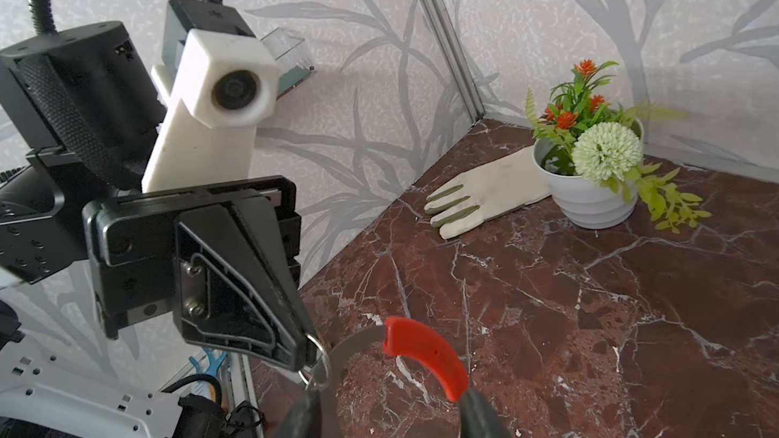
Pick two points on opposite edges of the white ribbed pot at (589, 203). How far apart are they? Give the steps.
Real size ≈ 14.0 cm
Edges: (538, 168), (625, 219)
Size in the image = √((625 − 538)² + (219 − 168)²) = 101 px
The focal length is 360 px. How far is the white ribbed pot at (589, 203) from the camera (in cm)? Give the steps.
Depth = focal length × real size ÷ size in the image = 360 × 14.0 ÷ 101 = 49.9 cm
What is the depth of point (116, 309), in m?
0.17
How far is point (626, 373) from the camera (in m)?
0.39
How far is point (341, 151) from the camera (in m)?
0.81
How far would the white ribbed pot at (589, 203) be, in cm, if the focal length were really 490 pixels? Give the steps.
Depth = focal length × real size ÷ size in the image = 490 × 14.0 ÷ 101 = 67.9 cm
